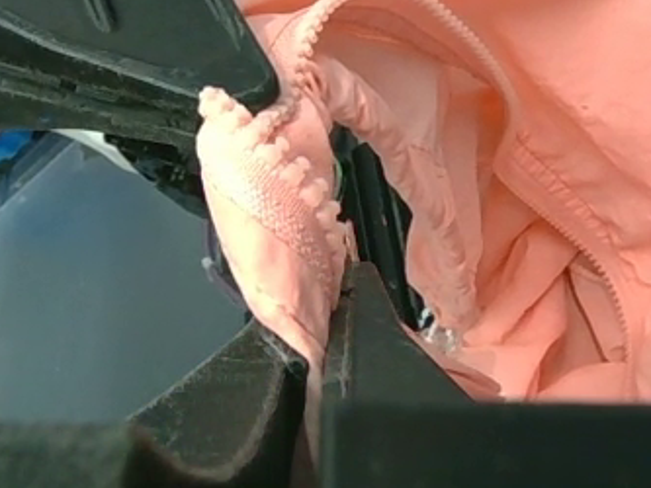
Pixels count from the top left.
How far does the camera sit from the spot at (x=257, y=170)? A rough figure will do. The spot at (x=257, y=170) sits about 110 millimetres away.
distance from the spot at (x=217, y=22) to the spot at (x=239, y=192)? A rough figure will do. 62 millimetres
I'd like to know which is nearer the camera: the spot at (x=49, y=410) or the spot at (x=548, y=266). It's the spot at (x=548, y=266).
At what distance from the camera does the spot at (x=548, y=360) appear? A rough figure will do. Approximately 360 millimetres.
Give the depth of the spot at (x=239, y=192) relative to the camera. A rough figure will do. It's about 108 millimetres away.
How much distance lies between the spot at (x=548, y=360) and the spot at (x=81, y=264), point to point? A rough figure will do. About 530 millimetres apart.
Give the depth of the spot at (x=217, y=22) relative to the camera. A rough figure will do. The camera is 158 millimetres from the spot at (x=217, y=22).
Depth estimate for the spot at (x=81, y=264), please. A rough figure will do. Estimated at 785 millimetres.
